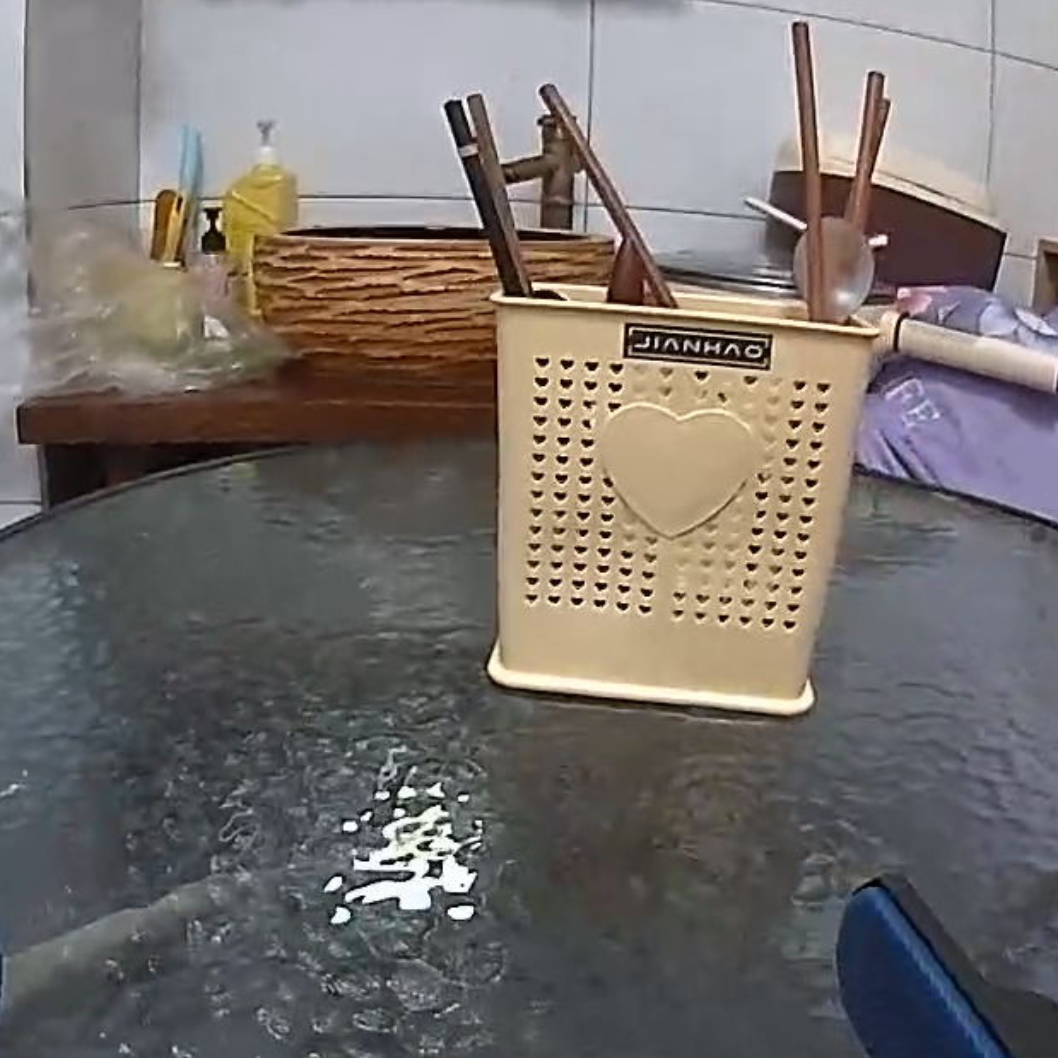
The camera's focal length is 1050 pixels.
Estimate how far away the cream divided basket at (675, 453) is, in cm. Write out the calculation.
Real span ≈ 13.0 cm
Edge pixels: (500, 481), (844, 512)
Apparent span = sqrt((844 - 500)^2 + (512 - 481)^2) = 345 px
Distance = focal length * real span / apparent span = 1050 * 13.0 / 345 = 39.6 cm
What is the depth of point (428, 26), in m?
1.220
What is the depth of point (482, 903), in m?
0.299
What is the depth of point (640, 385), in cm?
36.6
